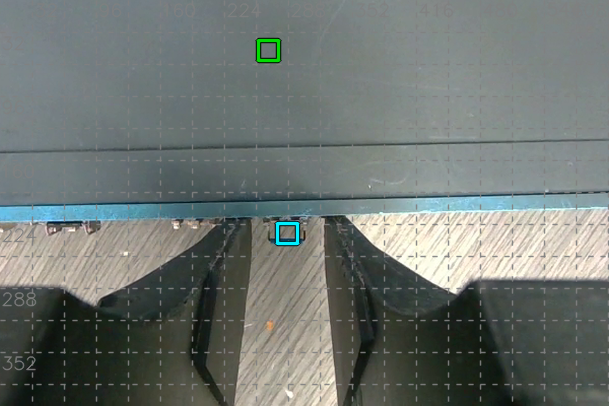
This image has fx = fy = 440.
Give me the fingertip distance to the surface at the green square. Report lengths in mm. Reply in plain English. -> 56 mm from the fingertips.
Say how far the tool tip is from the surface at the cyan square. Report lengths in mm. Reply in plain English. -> 20 mm in a straight line.
